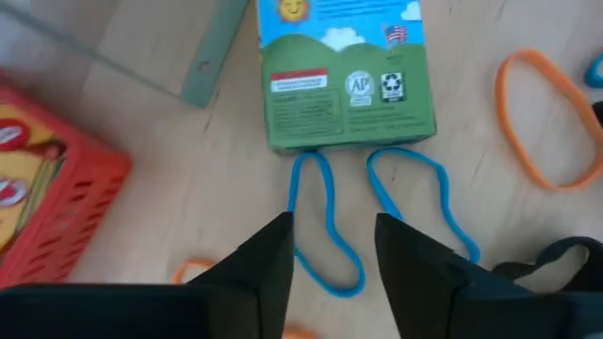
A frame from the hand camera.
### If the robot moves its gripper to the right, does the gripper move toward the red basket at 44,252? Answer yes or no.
no

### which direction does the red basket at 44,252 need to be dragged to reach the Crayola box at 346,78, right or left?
right

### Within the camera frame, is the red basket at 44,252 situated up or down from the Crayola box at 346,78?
down

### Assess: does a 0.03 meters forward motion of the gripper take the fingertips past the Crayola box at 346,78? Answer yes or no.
no

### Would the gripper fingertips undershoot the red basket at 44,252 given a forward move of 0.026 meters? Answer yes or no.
no

